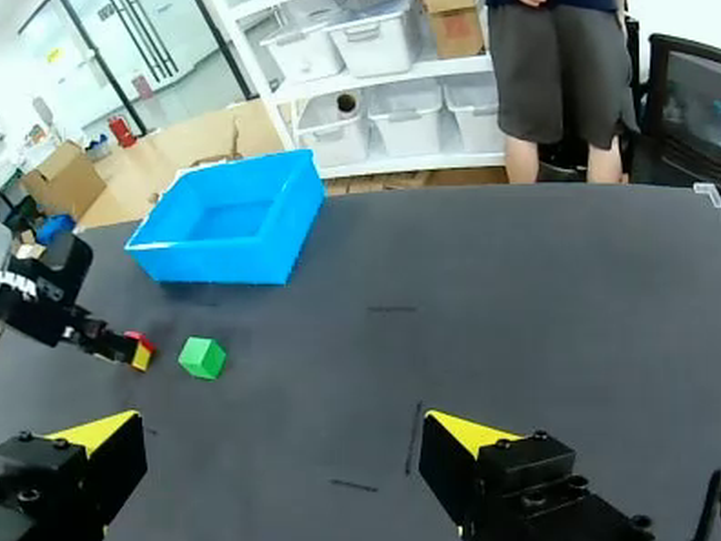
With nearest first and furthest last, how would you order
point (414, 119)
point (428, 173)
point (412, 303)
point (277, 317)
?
point (412, 303) → point (277, 317) → point (414, 119) → point (428, 173)

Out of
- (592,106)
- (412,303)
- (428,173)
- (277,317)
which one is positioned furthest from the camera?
(428,173)

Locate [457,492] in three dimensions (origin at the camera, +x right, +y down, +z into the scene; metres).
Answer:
(0.027, 0.056, 0.085)

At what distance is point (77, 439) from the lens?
0.07 m

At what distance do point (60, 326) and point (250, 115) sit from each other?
2921 mm

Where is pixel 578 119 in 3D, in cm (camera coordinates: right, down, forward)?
(62.5, -41.9, 89.8)

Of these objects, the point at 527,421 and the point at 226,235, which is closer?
the point at 527,421

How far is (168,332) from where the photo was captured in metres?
0.41

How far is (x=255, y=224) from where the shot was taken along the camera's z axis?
50.4cm

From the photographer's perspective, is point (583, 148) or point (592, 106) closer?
point (592, 106)

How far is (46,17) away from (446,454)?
503.9 centimetres

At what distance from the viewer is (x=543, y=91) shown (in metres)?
0.86

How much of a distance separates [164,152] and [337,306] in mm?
3187

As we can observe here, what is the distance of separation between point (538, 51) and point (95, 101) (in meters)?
4.46

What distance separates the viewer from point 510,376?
275 mm

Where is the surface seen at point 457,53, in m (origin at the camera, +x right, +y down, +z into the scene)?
(0.368, -0.754, 1.173)

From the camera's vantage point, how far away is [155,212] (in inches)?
18.86

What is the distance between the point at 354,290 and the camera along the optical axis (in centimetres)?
37.9

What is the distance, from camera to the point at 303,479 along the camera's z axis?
10.18 inches

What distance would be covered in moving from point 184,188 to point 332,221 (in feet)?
0.81

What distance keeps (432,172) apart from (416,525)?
1.58m

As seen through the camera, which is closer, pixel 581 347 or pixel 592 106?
pixel 581 347

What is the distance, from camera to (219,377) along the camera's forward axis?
1.132 feet
